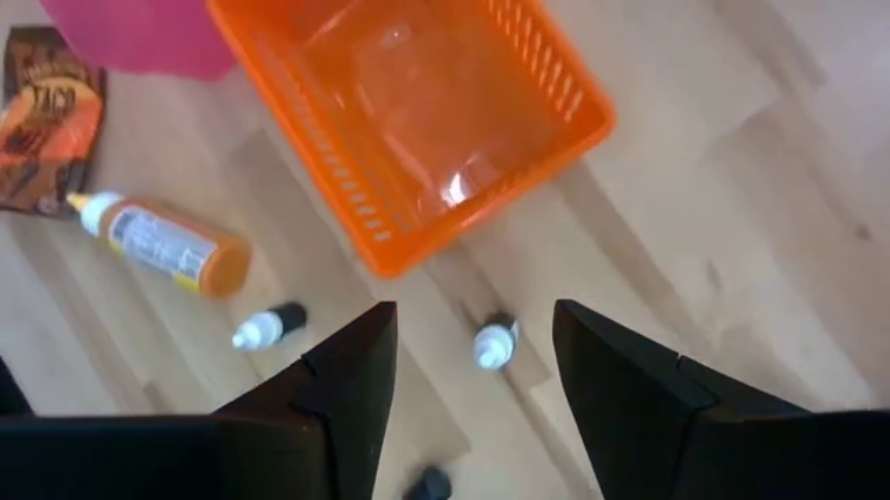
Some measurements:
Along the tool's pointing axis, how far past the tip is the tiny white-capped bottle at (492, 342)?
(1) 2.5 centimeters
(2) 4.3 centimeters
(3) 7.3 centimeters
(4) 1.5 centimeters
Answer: (3) 7.3 centimeters
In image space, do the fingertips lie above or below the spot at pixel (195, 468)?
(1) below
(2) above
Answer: (2) above
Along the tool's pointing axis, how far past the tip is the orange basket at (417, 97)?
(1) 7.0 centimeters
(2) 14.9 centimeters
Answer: (2) 14.9 centimeters
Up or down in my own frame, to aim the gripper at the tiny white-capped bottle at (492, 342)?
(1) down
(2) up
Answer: (1) down
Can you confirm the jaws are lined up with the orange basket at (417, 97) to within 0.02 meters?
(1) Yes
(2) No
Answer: (2) No
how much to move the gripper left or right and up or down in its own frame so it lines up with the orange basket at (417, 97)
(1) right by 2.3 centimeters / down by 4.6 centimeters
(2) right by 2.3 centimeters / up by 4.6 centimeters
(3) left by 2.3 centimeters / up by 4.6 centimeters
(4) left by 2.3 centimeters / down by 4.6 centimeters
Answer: (3) left by 2.3 centimeters / up by 4.6 centimeters
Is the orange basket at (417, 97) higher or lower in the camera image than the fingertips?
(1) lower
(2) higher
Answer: (2) higher
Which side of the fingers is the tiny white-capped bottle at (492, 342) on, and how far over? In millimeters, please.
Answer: Right by 11 millimeters.
